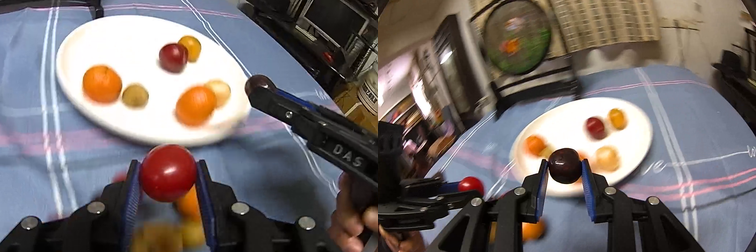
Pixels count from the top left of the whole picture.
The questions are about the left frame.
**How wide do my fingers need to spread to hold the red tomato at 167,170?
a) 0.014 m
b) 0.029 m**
b

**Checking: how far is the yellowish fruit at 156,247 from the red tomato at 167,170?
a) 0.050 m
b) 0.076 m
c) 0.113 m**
b

